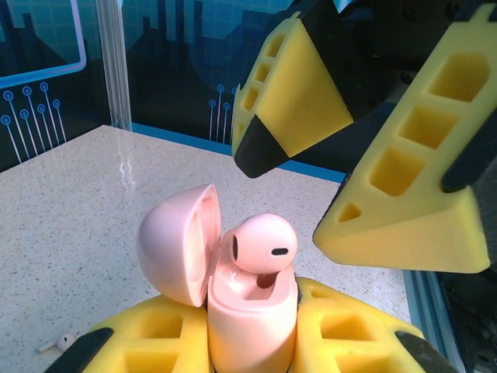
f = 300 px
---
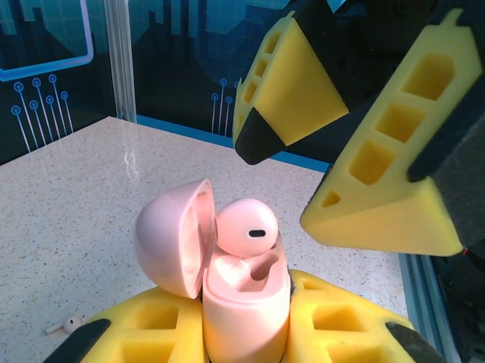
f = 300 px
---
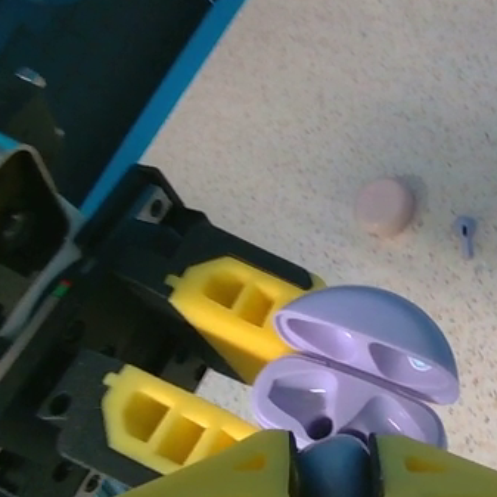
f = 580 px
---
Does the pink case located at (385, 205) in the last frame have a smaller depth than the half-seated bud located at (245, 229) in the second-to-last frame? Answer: no
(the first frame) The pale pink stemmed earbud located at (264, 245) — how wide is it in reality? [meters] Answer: 0.015
